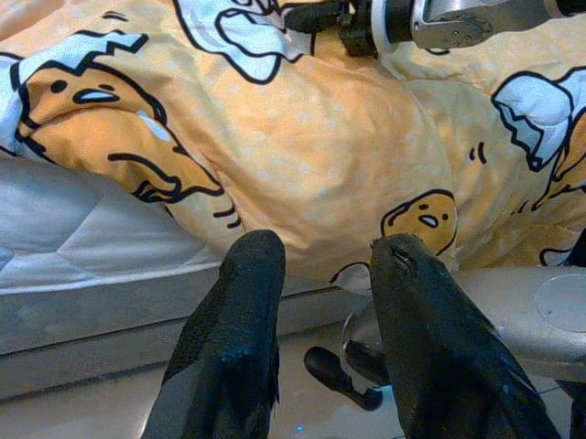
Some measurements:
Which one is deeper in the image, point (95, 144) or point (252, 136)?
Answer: point (252, 136)
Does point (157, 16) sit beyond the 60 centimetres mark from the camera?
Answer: no
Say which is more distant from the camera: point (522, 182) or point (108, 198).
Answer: point (522, 182)
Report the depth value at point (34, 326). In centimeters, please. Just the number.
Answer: 46.5
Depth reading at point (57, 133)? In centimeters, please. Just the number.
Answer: 27.6
